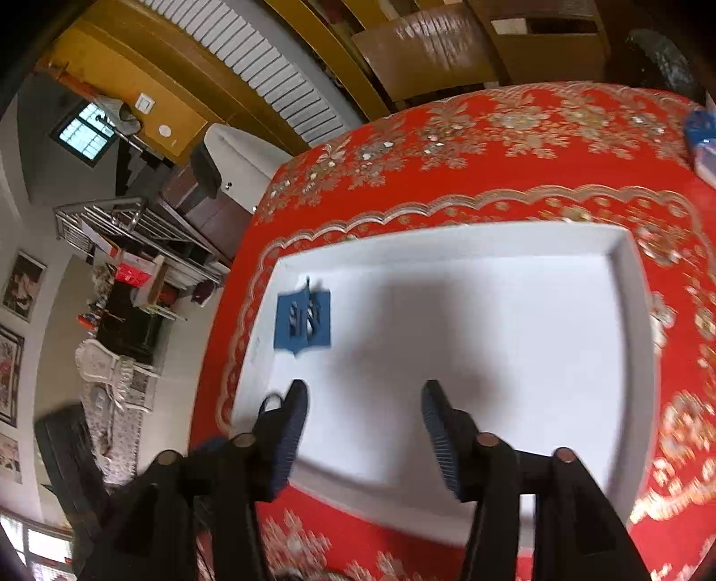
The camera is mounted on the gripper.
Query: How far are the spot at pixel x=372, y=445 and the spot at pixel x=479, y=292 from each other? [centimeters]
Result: around 14.5 cm
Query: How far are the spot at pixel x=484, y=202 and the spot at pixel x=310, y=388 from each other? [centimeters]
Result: around 24.2 cm
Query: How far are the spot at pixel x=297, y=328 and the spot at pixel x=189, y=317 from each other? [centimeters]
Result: around 257.2 cm
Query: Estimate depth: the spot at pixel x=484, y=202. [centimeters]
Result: around 22.7 cm
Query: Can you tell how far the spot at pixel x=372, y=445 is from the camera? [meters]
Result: around 0.199 m
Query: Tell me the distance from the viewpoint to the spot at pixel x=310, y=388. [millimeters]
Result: around 250 mm
